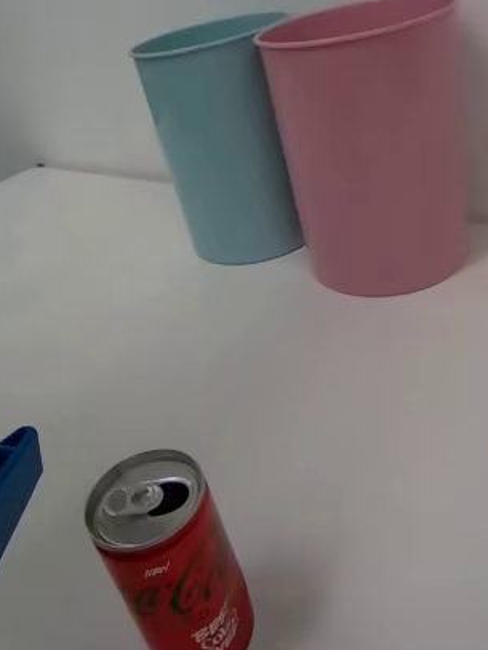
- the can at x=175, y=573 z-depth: 26.5 cm
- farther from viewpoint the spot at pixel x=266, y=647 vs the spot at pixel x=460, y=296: the spot at pixel x=460, y=296
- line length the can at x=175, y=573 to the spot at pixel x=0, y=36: 100.3 cm
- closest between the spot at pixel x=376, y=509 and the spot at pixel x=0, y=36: the spot at pixel x=376, y=509
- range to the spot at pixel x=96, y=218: 85.6 cm
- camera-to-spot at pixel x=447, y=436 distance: 39.8 cm
